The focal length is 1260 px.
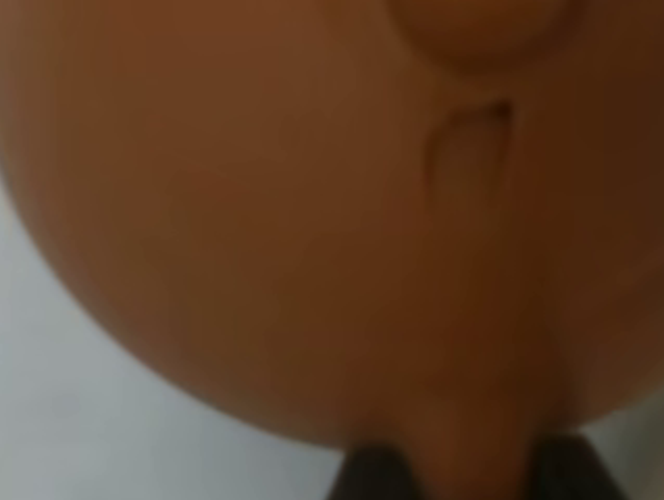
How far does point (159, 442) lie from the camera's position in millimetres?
230

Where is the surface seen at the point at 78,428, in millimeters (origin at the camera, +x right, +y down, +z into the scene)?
(-44, 31, 226)

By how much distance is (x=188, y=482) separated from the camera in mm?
231

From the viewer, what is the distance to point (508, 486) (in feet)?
0.367

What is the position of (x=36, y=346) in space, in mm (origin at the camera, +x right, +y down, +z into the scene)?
(-50, 16, 224)

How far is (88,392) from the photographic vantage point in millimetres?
226

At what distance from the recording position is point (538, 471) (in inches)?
4.23

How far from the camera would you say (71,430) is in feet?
0.742

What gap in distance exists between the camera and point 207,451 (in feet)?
0.760

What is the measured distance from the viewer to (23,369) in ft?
0.733
